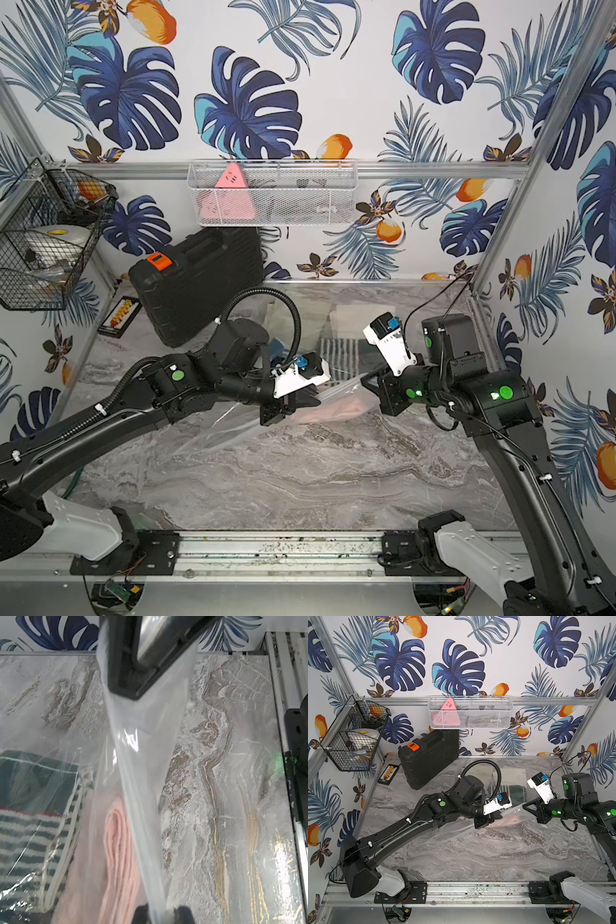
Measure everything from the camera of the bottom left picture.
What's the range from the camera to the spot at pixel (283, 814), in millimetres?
375 millimetres
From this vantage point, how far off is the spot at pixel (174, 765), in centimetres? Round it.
43 centimetres
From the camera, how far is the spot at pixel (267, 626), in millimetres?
555 millimetres
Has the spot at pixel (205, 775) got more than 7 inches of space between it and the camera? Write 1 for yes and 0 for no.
1
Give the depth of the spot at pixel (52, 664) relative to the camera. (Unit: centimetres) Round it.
58 centimetres
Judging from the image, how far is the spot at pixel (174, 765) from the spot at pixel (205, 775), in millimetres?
51 millimetres
